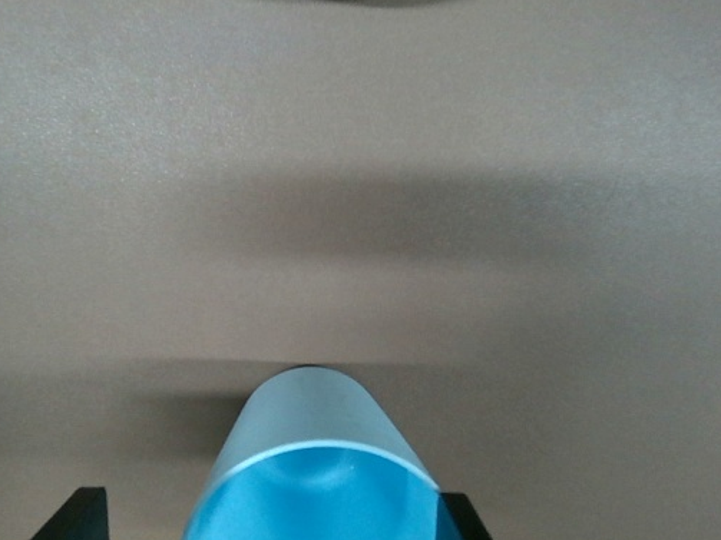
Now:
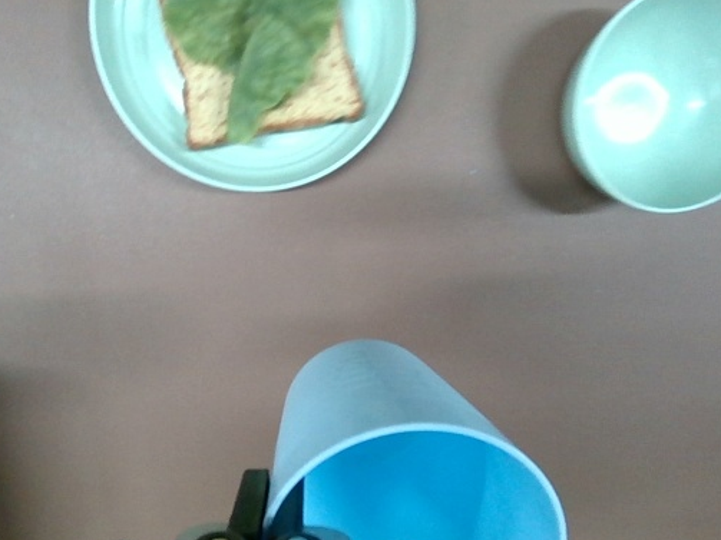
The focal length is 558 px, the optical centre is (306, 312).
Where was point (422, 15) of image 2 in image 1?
out of view
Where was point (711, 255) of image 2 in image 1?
out of view
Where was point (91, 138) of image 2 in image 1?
out of view
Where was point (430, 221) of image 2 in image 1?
[676, 99]
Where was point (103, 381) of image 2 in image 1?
[11, 368]
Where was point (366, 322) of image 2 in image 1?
[520, 294]
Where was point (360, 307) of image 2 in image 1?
[513, 262]
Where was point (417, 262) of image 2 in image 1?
[636, 183]
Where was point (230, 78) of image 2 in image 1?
out of view
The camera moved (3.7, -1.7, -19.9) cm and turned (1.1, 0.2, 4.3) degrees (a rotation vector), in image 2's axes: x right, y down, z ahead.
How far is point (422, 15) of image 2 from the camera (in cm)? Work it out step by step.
Same point in image 1: out of view, so can't triangulate
Depth by eye ≈ 36.6 cm
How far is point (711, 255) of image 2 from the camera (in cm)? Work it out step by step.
Same point in image 1: out of view, so can't triangulate
Depth by eye ≈ 41.5 cm
